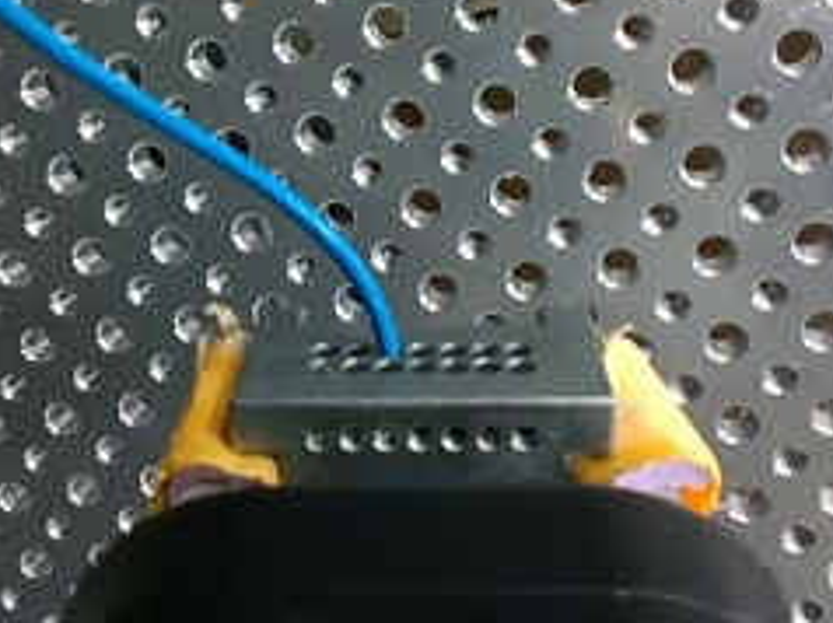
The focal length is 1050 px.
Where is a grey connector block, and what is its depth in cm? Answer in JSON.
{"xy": [428, 372], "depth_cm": 11.6}
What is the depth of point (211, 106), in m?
0.23
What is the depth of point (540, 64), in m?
0.22
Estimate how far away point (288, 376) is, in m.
0.12
